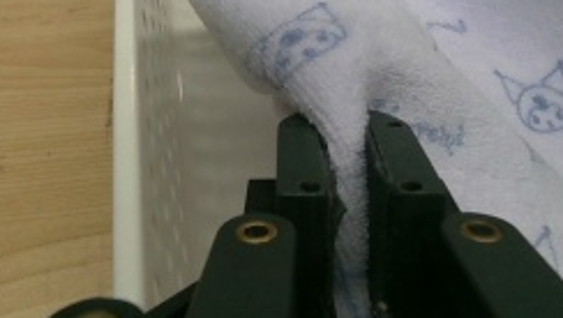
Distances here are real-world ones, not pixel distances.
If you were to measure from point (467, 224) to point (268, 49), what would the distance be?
0.166 ft

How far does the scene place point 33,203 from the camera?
20.1 cm

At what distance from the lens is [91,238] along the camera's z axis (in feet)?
0.637

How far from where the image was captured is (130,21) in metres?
0.143

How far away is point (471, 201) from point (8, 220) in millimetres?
174

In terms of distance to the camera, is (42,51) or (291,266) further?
(42,51)

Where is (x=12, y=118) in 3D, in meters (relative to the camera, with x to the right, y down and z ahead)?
(-0.120, -0.018, 0.224)

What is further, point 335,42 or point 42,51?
point 42,51

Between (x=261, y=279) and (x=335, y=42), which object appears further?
(x=335, y=42)

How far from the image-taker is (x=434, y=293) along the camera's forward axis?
0.078 meters

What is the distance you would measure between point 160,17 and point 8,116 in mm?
84

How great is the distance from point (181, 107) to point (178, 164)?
44mm

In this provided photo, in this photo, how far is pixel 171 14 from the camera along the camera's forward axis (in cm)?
26.1

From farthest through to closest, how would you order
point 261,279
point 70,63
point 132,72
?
point 70,63 → point 132,72 → point 261,279

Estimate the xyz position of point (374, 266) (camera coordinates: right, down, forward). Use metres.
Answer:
(0.016, 0.018, 0.086)

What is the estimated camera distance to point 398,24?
4.35 inches

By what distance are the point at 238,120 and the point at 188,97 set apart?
27 mm

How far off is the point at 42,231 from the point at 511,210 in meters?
0.168

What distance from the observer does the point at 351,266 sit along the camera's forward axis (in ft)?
0.297

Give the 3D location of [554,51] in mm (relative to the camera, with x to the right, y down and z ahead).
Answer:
(92, -36, 164)

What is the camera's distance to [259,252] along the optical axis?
0.067m

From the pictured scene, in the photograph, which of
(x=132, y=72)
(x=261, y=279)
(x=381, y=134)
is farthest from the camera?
(x=132, y=72)

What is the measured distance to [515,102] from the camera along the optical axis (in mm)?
160
